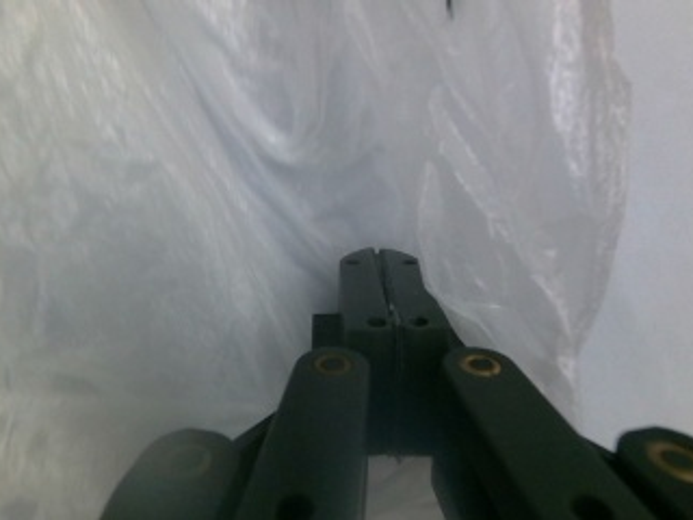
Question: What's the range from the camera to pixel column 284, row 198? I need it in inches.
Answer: 5.2 in

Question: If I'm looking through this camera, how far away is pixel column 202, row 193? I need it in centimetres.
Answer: 12.4 cm

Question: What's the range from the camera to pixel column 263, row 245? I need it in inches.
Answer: 5.2 in

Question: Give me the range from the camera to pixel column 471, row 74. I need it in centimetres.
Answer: 13.9 cm

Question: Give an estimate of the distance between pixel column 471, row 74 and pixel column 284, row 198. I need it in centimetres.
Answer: 6.6 cm

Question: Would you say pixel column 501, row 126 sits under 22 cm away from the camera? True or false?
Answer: true

